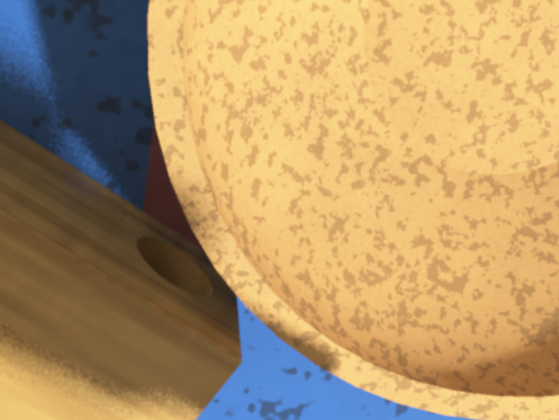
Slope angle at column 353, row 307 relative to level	53 deg
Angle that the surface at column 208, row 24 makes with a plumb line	37 deg
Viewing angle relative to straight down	20 deg
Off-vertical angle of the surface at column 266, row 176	47 deg
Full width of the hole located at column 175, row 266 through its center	1.6 cm
